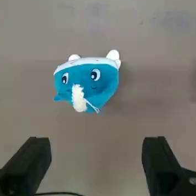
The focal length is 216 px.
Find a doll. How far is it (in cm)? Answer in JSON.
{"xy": [86, 84], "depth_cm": 41.0}
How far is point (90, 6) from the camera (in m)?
0.56
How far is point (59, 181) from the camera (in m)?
0.66
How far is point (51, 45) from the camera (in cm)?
58.0
